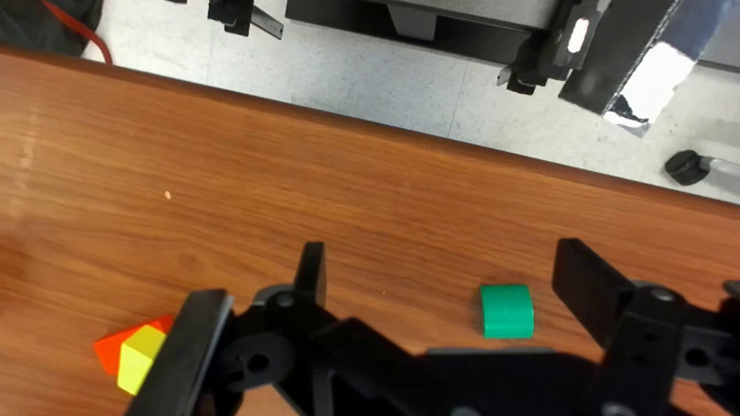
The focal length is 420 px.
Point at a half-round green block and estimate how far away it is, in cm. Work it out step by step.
Location: (507, 299)
Endpoints: (507, 285), (507, 338)
Size in the image = 338 - 285 = 53 px
Physical size ≈ 3.6 cm
Distance = focal length × physical size / size in the image = 420 × 3.6 / 53 = 28.5 cm
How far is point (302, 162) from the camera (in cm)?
28.3
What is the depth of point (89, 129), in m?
0.297
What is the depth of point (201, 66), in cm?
111.7
